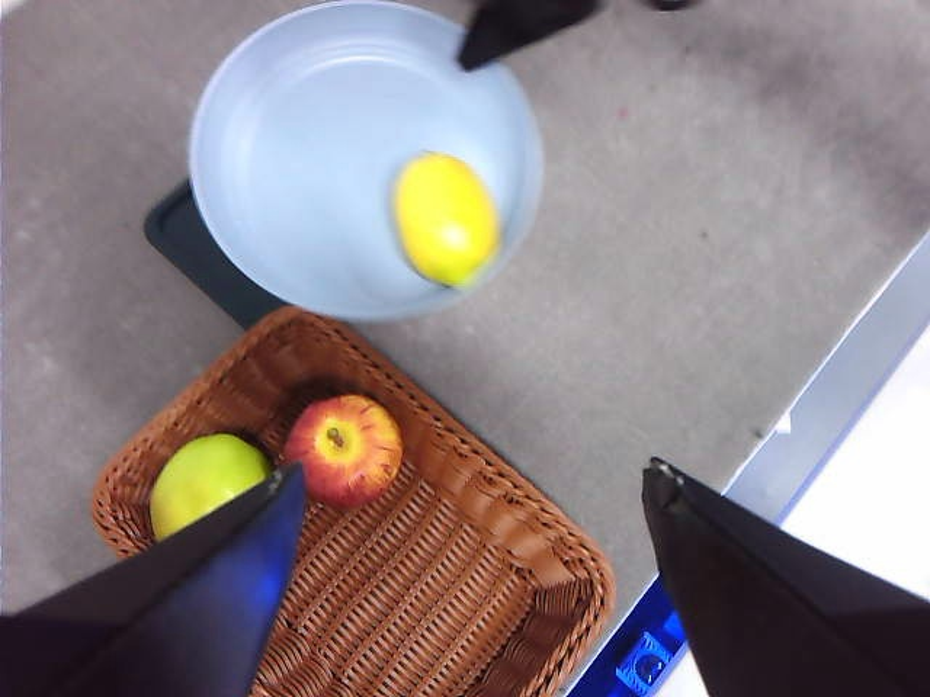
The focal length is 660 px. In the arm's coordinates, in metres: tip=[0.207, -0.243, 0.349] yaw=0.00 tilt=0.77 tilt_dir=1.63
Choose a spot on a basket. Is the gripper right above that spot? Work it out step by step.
Basket: pixel (454, 587)
Going straight down, the gripper lands at: (510, 592)
Offset right in the picture ~ -0.038 m
Offset up in the picture ~ 0.003 m
Picture right, in the arm's axes = (cos(yaw), sin(yaw)) = (cos(0.00), sin(0.00)) = (1.000, 0.000)
Picture up, in the arm's axes = (-sin(yaw), cos(yaw)) = (0.000, 1.000)
Move = offset right * picture right + offset up * picture up = -0.038 * (1.000, 0.000) + 0.003 * (0.000, 1.000) = (-0.038, 0.003) m
Target = tip + move = (0.207, -0.243) + (-0.038, 0.003) = (0.169, -0.240) m
Length of the move = sqrt((-0.038)**2 + 0.003**2) = 0.038 m
Lined up (within 0.02 m)? 0.038 >= 0.02, so no
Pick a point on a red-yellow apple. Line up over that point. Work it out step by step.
Red-yellow apple: pixel (343, 439)
Going straight down, the gripper lands at: (510, 592)
Offset right in the picture ~ -0.099 m
Offset up in the picture ~ 0.085 m
Picture right, in the arm's axes = (cos(yaw), sin(yaw)) = (cos(0.00), sin(0.00)) = (1.000, 0.000)
Picture up, in the arm's axes = (-sin(yaw), cos(yaw)) = (0.000, 1.000)
Move = offset right * picture right + offset up * picture up = -0.099 * (1.000, 0.000) + 0.085 * (0.000, 1.000) = (-0.099, 0.085) m
Target = tip + move = (0.207, -0.243) + (-0.099, 0.085) = (0.108, -0.158) m
Length of the move = sqrt((-0.099)**2 + 0.085**2) = 0.130 m
Lined up already (within 0.02 m)? 0.130 >= 0.02, so no
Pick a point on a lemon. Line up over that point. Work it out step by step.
Lemon: pixel (443, 206)
Going straight down, the gripper lands at: (510, 592)
Offset right in the picture ~ -0.025 m
Offset up in the picture ~ 0.171 m
Picture right, in the arm's axes = (cos(yaw), sin(yaw)) = (cos(0.00), sin(0.00)) = (1.000, 0.000)
Picture up, in the arm's axes = (-sin(yaw), cos(yaw)) = (0.000, 1.000)
Move = offset right * picture right + offset up * picture up = -0.025 * (1.000, 0.000) + 0.171 * (0.000, 1.000) = (-0.025, 0.171) m
Target = tip + move = (0.207, -0.243) + (-0.025, 0.171) = (0.182, -0.072) m
Length of the move = sqrt((-0.025)**2 + 0.171**2) = 0.173 m
Lined up already (within 0.02 m)? 0.173 >= 0.02, so no
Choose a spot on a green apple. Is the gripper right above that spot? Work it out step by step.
Green apple: pixel (214, 468)
Going straight down, the gripper lands at: (510, 592)
Offset right in the picture ~ -0.177 m
Offset up in the picture ~ 0.069 m
Picture right, in the arm's axes = (cos(yaw), sin(yaw)) = (cos(0.00), sin(0.00)) = (1.000, 0.000)
Picture up, in the arm's axes = (-sin(yaw), cos(yaw)) = (0.000, 1.000)
Move = offset right * picture right + offset up * picture up = -0.177 * (1.000, 0.000) + 0.069 * (0.000, 1.000) = (-0.177, 0.069) m
Target = tip + move = (0.207, -0.243) + (-0.177, 0.069) = (0.030, -0.174) m
Length of the move = sqrt((-0.177)**2 + 0.069**2) = 0.190 m
Lined up (within 0.02 m)? 0.190 >= 0.02, so no
